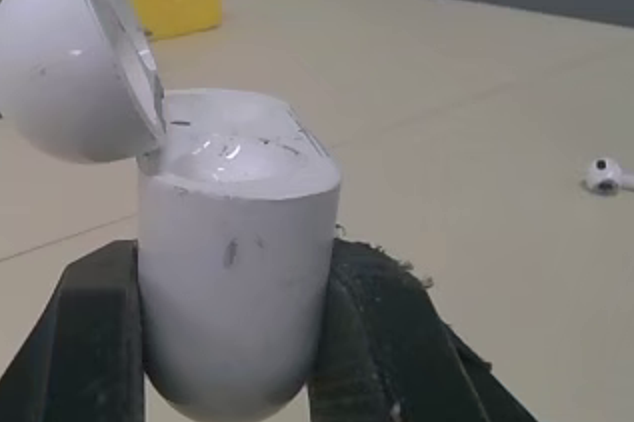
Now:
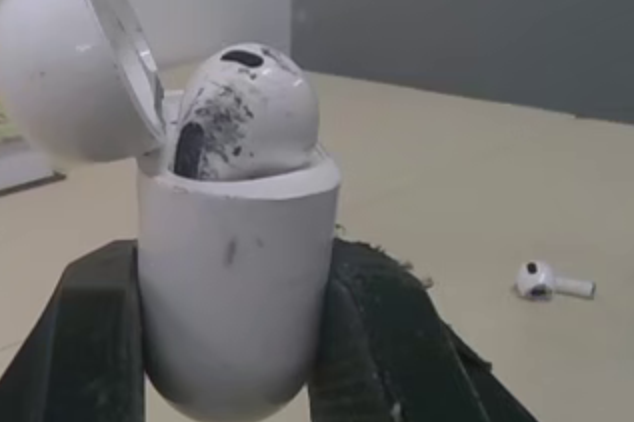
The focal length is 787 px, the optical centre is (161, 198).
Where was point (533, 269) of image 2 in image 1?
[602, 165]
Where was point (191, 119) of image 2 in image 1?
moved
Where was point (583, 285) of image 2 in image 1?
out of view
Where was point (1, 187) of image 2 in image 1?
hidden
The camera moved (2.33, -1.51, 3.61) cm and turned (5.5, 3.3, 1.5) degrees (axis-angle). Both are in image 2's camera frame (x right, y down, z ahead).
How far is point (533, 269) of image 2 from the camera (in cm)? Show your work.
Match in image 1: (602, 165)
Lens distortion: small
Corrected for the turn = (602, 165) rotated by (-5.5, -3.3, -1.5) degrees = (544, 230)
Disparity in y = 230 - 269 = -39 px
Pixels from centre = 230 - 198 = 32 px
Depth = (focal length * move down - pixels from centre * move ahead) / disparity = (787 * (-1.51) - 32 * 3.61) / (-39) = (-1188.37 - 115.52) / (-39) = -1303.89 / (-39) = 33.4 cm
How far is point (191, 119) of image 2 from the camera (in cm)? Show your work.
Match in image 1: it moved, so can't triangulate
Depth by eye: about 7.6 cm
